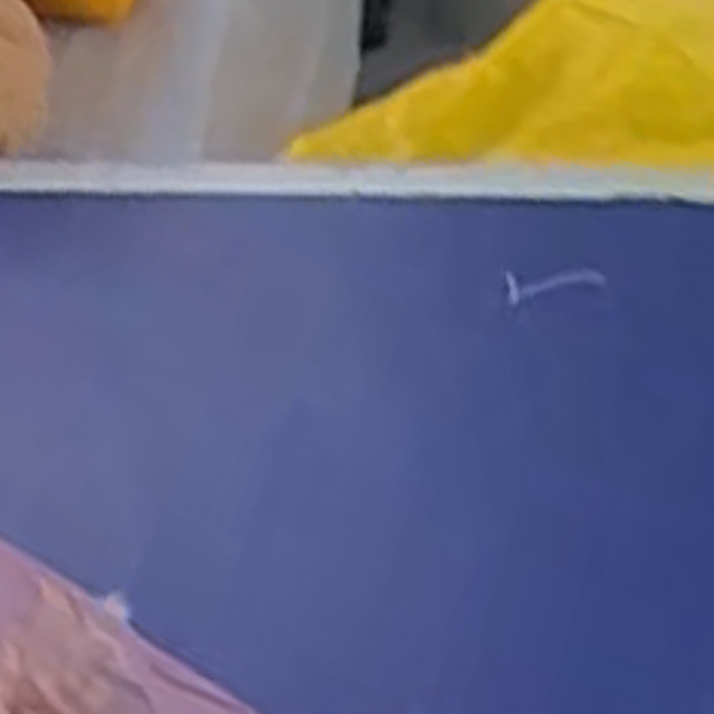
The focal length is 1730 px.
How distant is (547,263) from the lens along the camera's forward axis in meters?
0.671

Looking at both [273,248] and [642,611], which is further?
[273,248]

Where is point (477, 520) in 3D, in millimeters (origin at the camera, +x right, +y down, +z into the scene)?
(44, 59, 638)

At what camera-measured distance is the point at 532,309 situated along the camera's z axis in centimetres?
66.0

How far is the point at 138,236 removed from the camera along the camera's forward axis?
2.303 feet

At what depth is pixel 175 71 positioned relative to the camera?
85.7 centimetres

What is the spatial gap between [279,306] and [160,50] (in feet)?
0.742

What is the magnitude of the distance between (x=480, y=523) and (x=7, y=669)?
0.370 meters

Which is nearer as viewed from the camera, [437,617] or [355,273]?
[437,617]

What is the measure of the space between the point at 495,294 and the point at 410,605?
125 millimetres

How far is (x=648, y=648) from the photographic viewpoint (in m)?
0.569

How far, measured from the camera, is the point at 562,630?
599mm

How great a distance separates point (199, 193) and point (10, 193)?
80mm

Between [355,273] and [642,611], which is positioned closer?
[642,611]

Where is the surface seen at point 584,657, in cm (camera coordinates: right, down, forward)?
(7.5, 9.9, 58.4)

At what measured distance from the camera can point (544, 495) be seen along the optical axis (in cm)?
64.0

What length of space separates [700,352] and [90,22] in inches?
15.32

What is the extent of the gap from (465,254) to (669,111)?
202 millimetres

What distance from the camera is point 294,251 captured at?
2.281 ft

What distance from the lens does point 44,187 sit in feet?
2.355

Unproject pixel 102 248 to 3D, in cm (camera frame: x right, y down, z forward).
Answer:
(-10.4, -4.4, 70.4)
